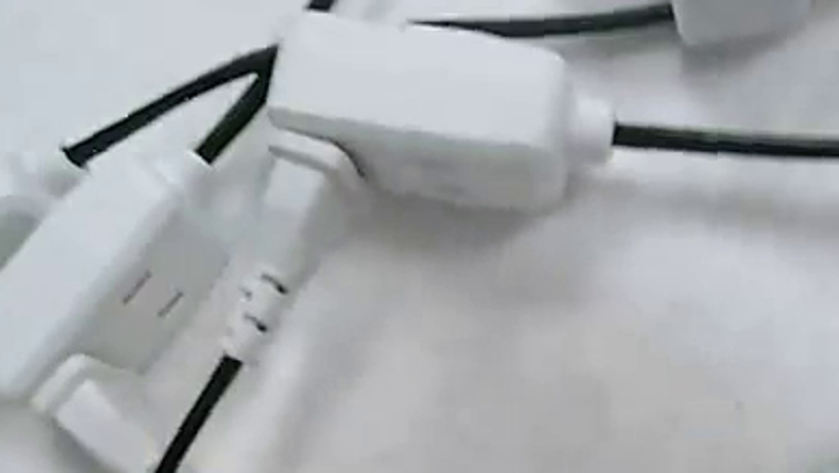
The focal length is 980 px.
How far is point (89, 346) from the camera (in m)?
0.161
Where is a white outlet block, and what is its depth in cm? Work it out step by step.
Pixel: (428, 113)
Endpoints: (275, 86), (610, 146)
Size in the image = sqrt((610 - 275)**2 + (146 - 86)**2) = 340 px
Physical size ~ 5.1 cm
Depth = focal length * physical size / size in the image = 980 * 5.1 / 340 = 14.7 cm
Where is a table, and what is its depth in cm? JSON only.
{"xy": [621, 404], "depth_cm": 14.7}
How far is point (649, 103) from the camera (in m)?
0.149
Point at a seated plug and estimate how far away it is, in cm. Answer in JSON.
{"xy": [295, 209], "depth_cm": 15.4}
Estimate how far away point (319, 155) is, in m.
0.151
